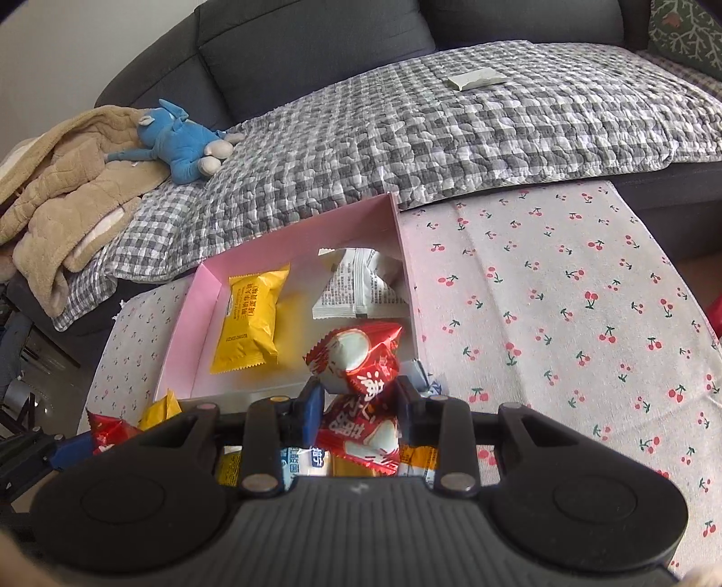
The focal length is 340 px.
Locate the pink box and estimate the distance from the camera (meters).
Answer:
(289,235), 0.363 meters

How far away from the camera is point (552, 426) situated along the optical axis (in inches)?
2.82

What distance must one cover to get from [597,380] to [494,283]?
12.1 centimetres

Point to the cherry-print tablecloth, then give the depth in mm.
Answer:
(563, 289), 243 mm

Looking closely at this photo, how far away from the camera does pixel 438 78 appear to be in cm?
45.9

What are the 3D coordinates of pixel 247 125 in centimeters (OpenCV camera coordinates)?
(-26.6, -43.7, 69.3)

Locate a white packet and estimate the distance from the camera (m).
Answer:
(356, 289), 0.268 m

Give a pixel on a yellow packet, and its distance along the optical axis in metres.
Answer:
(251, 320), 0.286 metres

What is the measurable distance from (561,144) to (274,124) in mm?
560

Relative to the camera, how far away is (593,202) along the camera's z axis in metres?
0.285

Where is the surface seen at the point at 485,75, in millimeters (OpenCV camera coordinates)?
(188, -342, 383)

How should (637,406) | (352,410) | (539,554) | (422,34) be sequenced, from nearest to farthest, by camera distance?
1. (539,554)
2. (352,410)
3. (637,406)
4. (422,34)

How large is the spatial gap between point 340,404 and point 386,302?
0.479 feet

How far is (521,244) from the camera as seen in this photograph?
28.5 cm

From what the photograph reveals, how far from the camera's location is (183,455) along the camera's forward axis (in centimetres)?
5.9

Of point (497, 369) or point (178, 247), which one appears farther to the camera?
point (178, 247)

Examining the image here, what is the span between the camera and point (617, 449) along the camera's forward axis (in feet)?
0.511

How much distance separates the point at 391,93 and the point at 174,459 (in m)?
0.584

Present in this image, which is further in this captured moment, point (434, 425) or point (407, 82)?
point (407, 82)

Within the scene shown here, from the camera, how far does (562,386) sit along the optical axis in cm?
19.9

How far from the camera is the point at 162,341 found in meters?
0.399
